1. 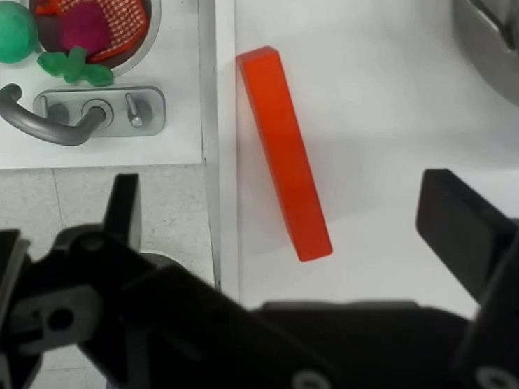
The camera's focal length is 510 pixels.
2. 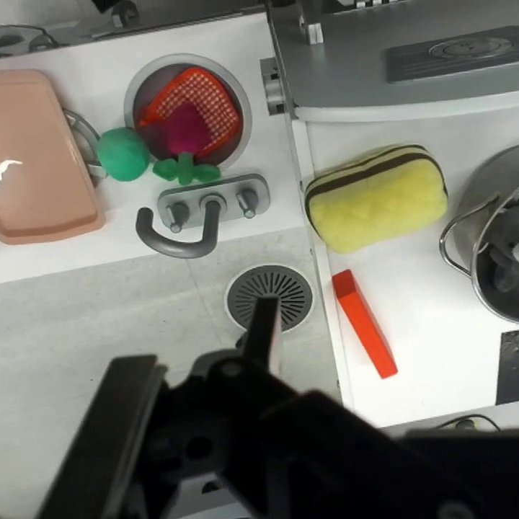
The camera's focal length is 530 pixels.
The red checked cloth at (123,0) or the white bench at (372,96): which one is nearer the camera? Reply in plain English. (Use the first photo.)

Of the red checked cloth at (123,0) and the white bench at (372,96), the one in front from the camera's view is the white bench.

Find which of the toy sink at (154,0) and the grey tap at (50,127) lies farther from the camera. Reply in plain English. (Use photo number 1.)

When the toy sink at (154,0) and the grey tap at (50,127) are compared by camera distance, the farther is the toy sink.

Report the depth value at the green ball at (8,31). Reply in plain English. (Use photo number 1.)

In camera coordinates, the green ball at (8,31) has a depth of 546 mm.

